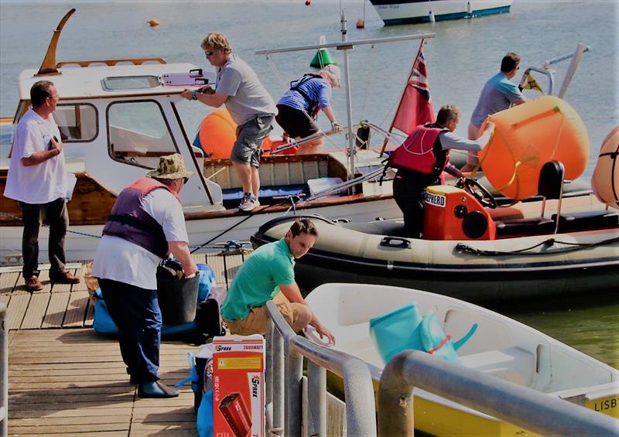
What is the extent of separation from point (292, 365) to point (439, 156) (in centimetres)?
568

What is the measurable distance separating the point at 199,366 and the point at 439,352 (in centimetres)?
153

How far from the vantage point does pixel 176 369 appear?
5.98 m

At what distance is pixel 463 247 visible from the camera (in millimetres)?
8266

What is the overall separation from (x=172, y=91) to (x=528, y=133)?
3387mm

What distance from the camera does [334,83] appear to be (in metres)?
12.0

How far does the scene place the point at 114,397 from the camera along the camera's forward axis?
18.2 ft

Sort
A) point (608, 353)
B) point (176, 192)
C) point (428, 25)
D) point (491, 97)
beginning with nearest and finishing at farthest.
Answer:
point (176, 192) < point (608, 353) < point (491, 97) < point (428, 25)

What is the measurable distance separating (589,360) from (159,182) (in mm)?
2793

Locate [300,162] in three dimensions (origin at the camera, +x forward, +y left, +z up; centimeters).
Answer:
(1048, 10, 64)

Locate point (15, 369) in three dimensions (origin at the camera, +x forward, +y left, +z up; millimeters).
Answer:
(5977, 1909, -981)

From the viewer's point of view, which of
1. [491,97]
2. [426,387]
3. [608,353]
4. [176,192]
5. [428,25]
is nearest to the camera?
[426,387]

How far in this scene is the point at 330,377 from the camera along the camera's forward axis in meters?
5.73

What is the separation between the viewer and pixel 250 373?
168 inches

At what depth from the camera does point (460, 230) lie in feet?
28.0

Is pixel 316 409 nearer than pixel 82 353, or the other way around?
pixel 316 409

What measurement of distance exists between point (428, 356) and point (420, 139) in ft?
22.7

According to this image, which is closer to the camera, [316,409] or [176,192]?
[316,409]

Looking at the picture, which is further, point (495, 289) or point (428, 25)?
point (428, 25)

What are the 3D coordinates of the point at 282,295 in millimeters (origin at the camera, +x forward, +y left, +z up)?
(6023, 180, -507)

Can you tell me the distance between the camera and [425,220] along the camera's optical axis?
869 cm

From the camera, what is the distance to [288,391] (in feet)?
9.61

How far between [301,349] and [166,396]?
9.58 ft
